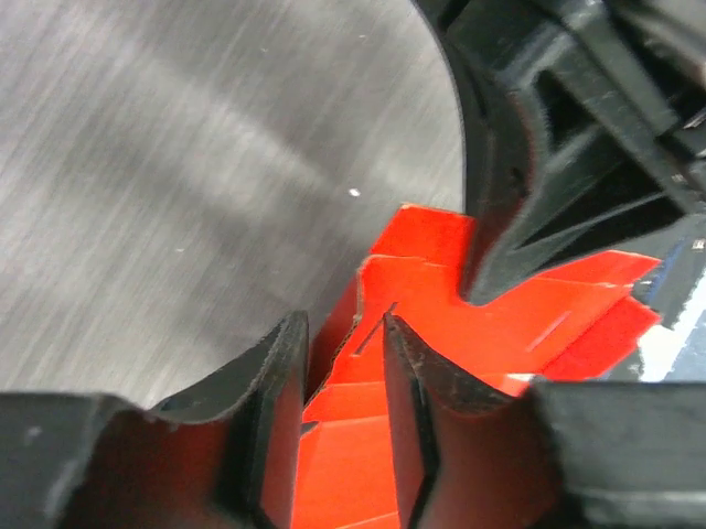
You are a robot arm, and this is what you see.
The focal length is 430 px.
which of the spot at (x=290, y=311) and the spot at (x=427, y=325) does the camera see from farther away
spot at (x=290, y=311)

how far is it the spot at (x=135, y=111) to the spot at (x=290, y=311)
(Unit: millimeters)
124

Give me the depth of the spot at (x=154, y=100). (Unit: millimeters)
198

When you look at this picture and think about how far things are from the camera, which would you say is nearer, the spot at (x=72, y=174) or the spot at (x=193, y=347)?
spot at (x=72, y=174)

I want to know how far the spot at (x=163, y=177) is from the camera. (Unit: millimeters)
205

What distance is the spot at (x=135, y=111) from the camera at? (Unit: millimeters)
196

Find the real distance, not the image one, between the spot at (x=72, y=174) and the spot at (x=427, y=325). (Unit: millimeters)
170

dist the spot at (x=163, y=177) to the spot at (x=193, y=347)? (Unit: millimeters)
87

